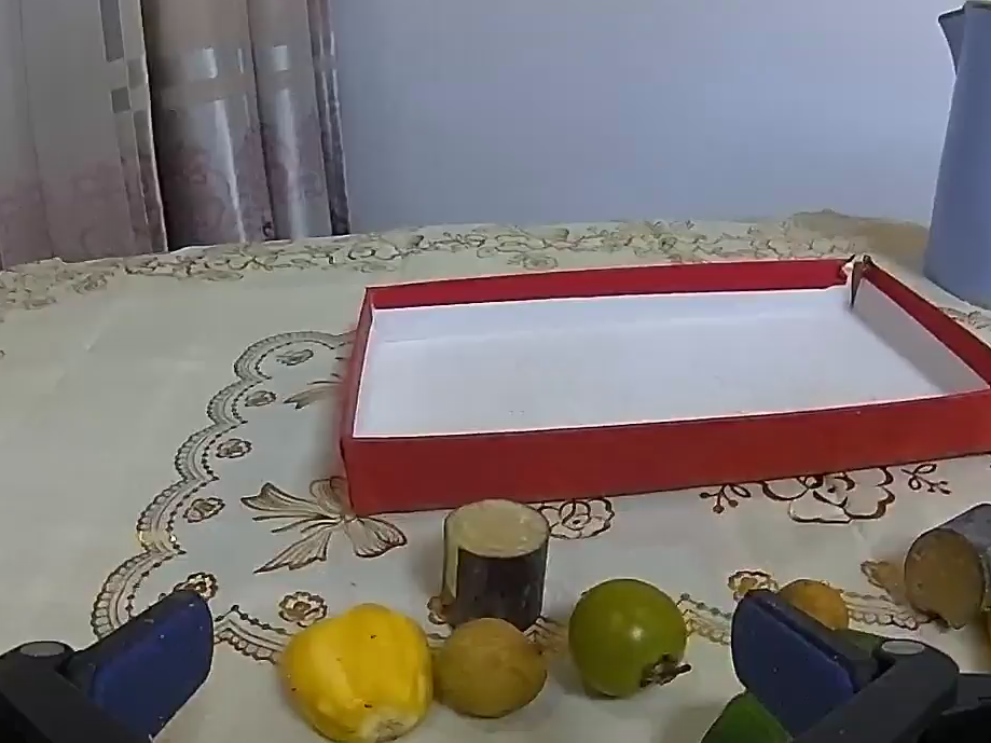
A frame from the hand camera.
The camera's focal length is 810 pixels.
Prompt: If this photo is mirrored horizontally, which side of the green round fruit at [628, 636] will the yellow fruit at [360, 674] be on, left or right?
Response: right

Prompt: Would nudging the yellow fruit at [360, 674] rightward in the camera's view give it more room from the green round fruit at [628, 636]?
Response: no

